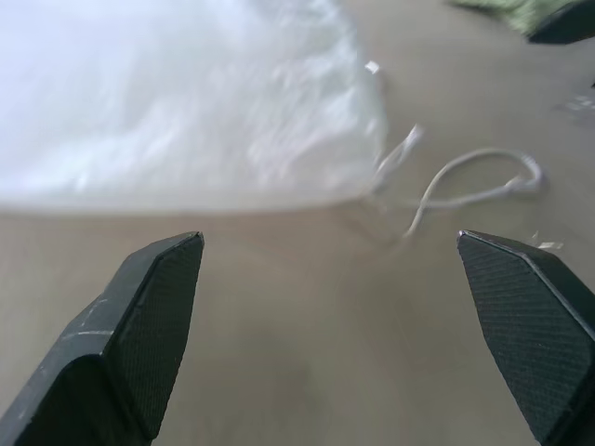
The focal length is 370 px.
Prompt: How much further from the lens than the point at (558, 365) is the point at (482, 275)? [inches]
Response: 1.1

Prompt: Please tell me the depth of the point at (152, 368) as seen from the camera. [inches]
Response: 2.6

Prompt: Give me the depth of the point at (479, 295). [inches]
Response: 3.7

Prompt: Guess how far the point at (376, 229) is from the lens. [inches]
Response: 6.8

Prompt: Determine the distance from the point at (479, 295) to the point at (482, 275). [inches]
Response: 0.2

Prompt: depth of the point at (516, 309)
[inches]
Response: 3.0

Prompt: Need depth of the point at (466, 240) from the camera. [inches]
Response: 4.0

